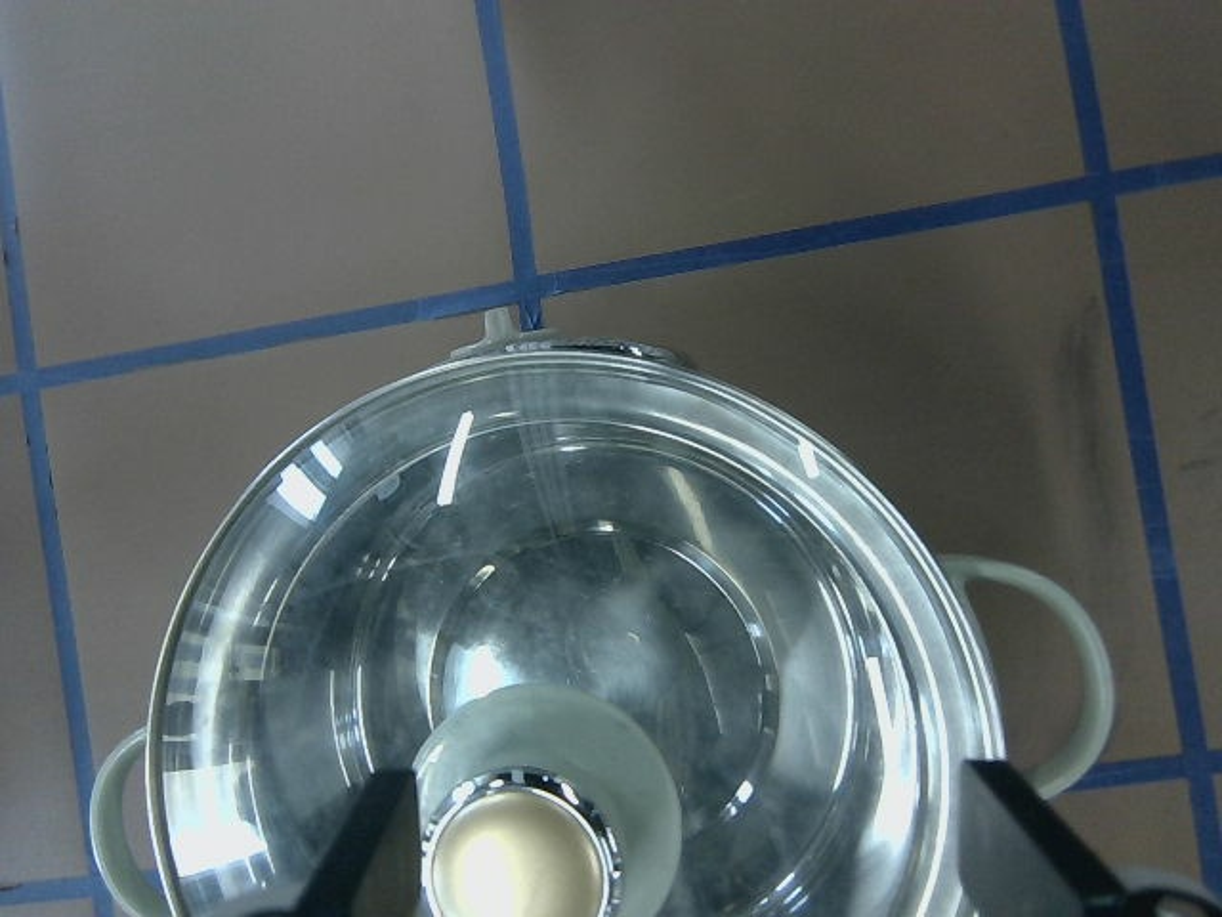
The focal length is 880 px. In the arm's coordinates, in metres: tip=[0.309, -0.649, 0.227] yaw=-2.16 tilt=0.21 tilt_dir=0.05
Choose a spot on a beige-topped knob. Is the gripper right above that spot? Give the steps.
Beige-topped knob: at (516, 854)
Where the gripper would land: (708, 642)
Error right in the image ≈ -0.038 m
Error up in the image ≈ -0.023 m
Image right, in the arm's axes = (cos(yaw), sin(yaw)) = (cos(-2.16), sin(-2.16)) = (-0.556, -0.831)
Image up, in the arm's axes = (-sin(yaw), cos(yaw)) = (0.831, -0.556)
Move = error right × image right + error up × image up = -0.038 × (-0.556, -0.831) + (-0.023) × (0.831, -0.556) = (0.002, 0.044) m
New position = tip + move = (0.309, -0.649) + (0.002, 0.044) = (0.311, -0.605) m
Length of the move = √(0.002² + 0.044²) = 0.044 m
Lined up (within 0.02 m)? 0.044 ≥ 0.02, so no
